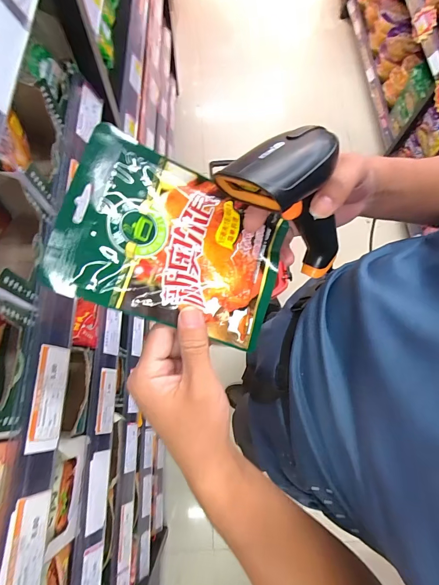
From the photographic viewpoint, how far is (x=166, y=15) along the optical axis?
1.44 metres

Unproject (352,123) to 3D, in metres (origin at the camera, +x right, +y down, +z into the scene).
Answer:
(0.823, -1.049, 1.963)

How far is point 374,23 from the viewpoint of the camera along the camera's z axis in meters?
1.56

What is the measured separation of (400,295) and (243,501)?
203mm

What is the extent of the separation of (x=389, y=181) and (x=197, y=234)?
0.673ft

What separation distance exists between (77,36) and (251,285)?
0.43 m

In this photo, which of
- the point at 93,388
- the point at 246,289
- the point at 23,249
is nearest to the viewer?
the point at 246,289

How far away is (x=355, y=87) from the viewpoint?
174.5 cm

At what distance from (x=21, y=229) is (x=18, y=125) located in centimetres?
11.7

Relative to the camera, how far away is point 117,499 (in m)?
0.62

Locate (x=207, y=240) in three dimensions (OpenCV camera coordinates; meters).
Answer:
(-0.010, -0.042, 0.256)

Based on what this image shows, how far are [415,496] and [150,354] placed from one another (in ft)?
0.59

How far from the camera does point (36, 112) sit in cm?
38.0

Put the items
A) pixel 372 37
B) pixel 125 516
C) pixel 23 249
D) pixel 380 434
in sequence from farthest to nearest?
pixel 372 37, pixel 125 516, pixel 23 249, pixel 380 434

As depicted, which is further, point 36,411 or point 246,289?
point 36,411

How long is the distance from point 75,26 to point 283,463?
2.054 ft

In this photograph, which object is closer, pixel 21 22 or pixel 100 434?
pixel 21 22

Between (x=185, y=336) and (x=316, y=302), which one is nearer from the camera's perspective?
(x=185, y=336)

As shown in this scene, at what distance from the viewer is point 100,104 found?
485 mm

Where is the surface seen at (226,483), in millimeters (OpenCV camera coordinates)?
(5, 136, 226)

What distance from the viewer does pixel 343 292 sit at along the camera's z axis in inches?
12.43

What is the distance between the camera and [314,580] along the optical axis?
0.834 feet

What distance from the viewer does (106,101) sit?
503mm
